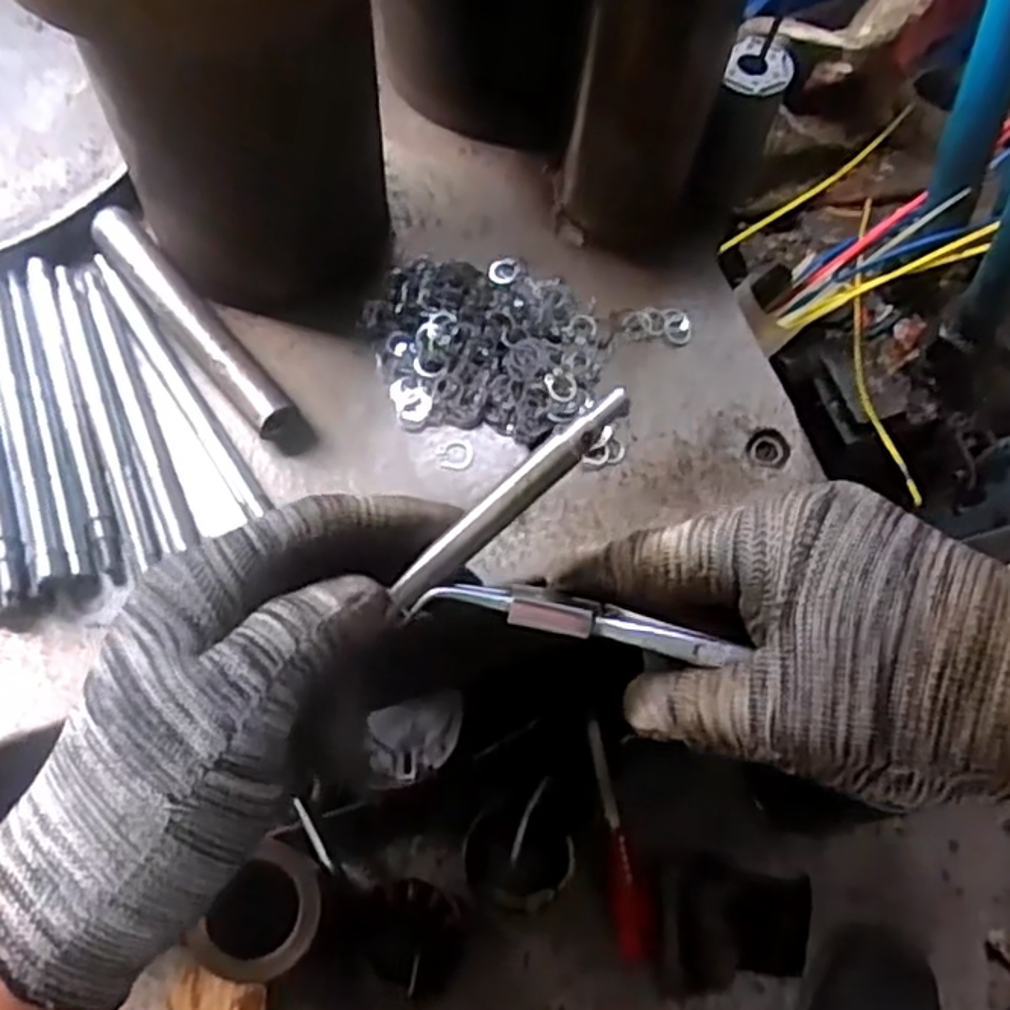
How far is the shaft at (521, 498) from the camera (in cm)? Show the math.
Edges: (392, 606), (627, 394)
Actual span ≈ 9.6 cm
Span in pixels = √((627 − 392)² + (606 − 394)²) = 316 px
Focal length ≈ 940 px
Distance from the camera = focal length × actual span ÷ span in pixels = 940 × 9.6 ÷ 316 = 28.6 cm
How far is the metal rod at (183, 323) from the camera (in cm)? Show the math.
Edges: (98, 214), (283, 430)
Actual span ≈ 13.0 cm
Span in pixels = √((283 − 98)² + (430 − 214)²) = 284 px
Distance from the camera = focal length × actual span ÷ span in pixels = 940 × 13.0 ÷ 284 = 43.0 cm
